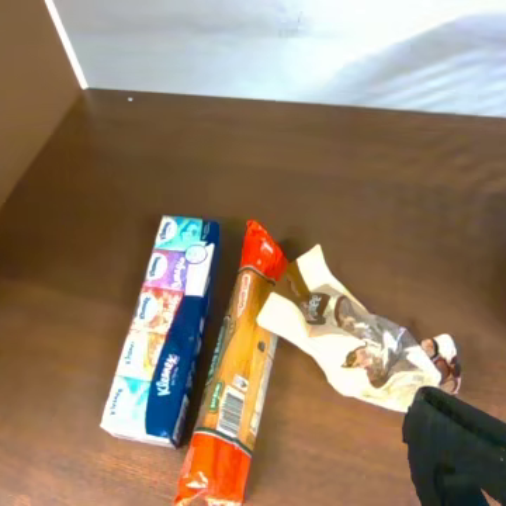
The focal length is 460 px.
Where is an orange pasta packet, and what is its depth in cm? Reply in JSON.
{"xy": [218, 457], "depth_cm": 40.8}
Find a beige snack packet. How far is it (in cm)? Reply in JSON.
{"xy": [371, 357], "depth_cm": 45.8}
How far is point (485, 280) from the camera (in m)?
0.52
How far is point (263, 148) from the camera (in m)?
0.70
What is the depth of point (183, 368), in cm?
47.5
